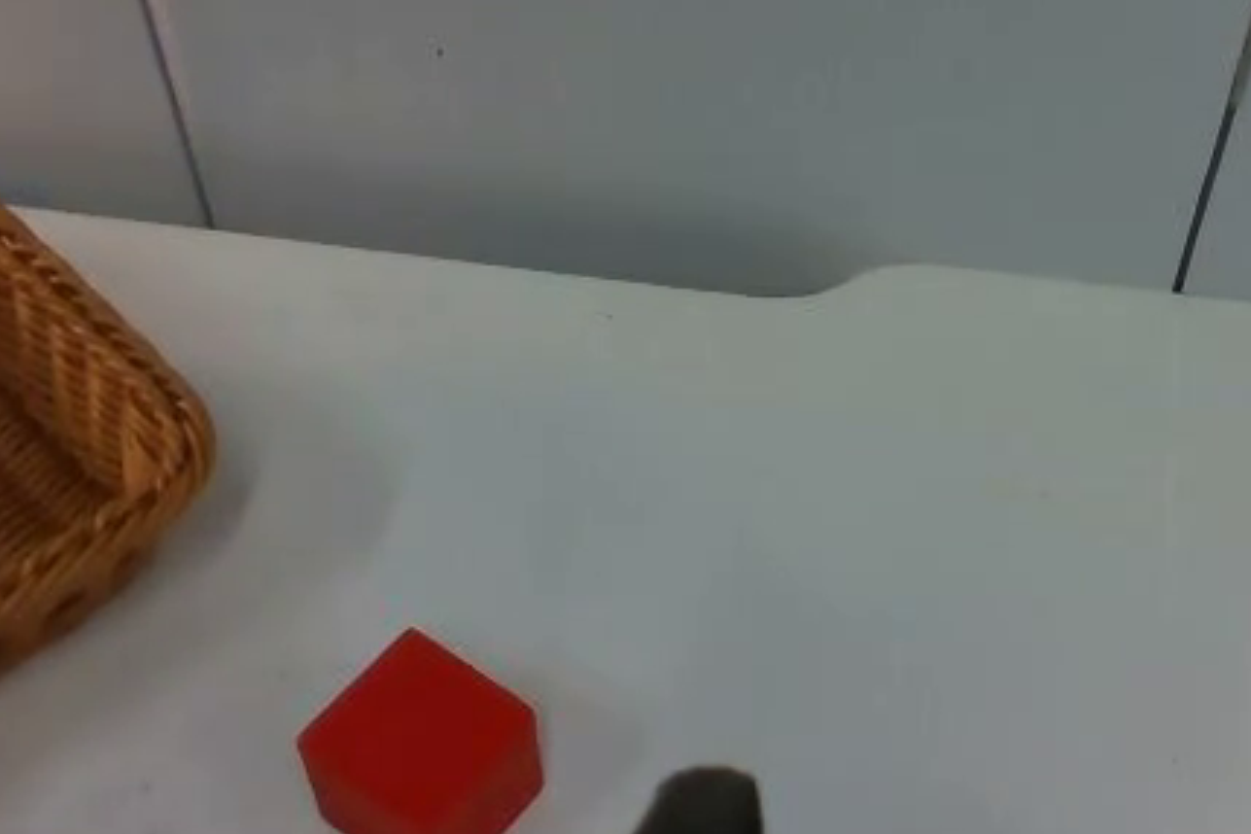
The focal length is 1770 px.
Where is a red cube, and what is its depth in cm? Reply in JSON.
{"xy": [421, 756], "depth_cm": 50.9}
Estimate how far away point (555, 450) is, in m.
0.650
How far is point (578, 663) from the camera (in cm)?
58.9
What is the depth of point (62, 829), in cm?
54.1
